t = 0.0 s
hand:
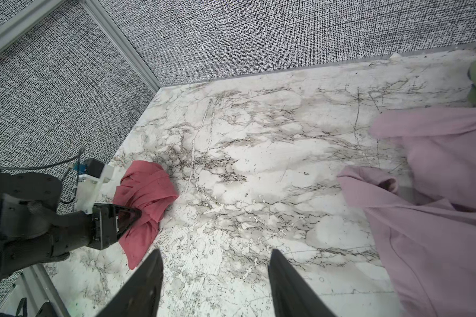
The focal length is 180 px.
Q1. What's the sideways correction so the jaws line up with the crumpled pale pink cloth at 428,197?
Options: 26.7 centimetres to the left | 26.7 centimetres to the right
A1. 26.7 centimetres to the right

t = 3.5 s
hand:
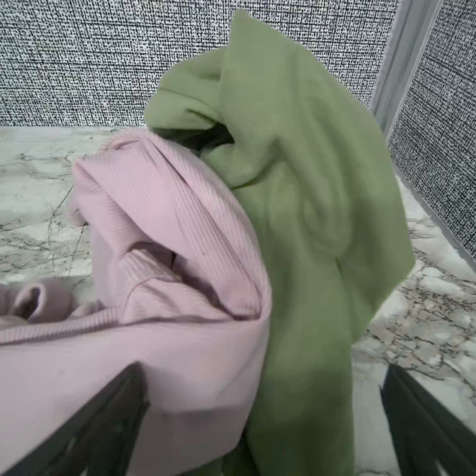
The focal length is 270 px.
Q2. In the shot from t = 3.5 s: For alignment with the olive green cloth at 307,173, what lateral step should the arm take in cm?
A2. 1.9 centimetres to the right

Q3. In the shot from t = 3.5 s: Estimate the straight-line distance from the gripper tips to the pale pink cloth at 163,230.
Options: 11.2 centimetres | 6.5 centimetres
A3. 6.5 centimetres

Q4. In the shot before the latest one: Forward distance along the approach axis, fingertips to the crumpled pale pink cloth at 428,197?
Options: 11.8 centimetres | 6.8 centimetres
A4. 11.8 centimetres

